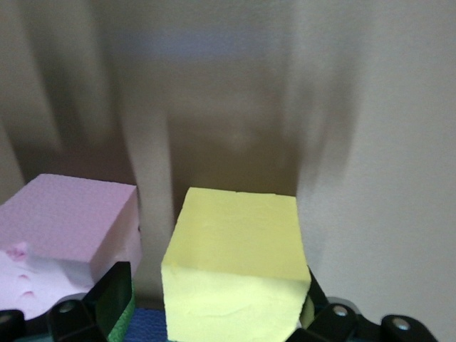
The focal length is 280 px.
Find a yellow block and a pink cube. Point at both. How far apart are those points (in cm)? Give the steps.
Yellow block: at (235, 267), depth ≈ 11.6 cm
Pink cube: at (68, 231), depth ≈ 13.3 cm
Offset across the image ≈ 8.2 cm
Depth offset = 13.3 − 11.6 = 1.7 cm
Straight-line distance = √(offset across the image² + depth offset²) = √(8.2² + 1.7²) = 8.4 cm
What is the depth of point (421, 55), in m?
0.119
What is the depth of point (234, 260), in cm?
11.9
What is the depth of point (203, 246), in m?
0.125
